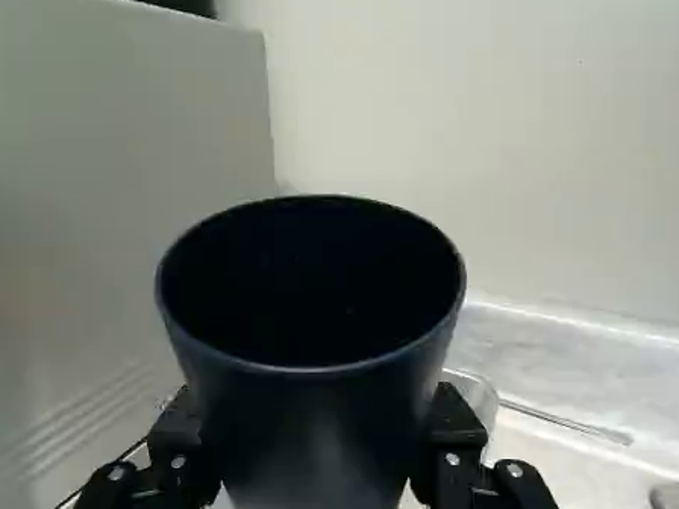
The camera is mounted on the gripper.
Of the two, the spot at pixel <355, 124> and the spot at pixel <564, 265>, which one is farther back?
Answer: The spot at pixel <355, 124>
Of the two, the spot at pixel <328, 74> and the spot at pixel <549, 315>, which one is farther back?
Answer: The spot at pixel <328, 74>
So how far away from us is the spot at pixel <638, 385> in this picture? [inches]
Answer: 12.1 inches
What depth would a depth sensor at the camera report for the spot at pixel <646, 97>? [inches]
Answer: 11.4 inches
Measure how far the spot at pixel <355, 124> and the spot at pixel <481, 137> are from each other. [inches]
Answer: 4.8 inches
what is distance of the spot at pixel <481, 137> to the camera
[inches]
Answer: 13.5 inches
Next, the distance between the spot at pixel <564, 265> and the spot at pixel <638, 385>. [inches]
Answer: 4.6 inches
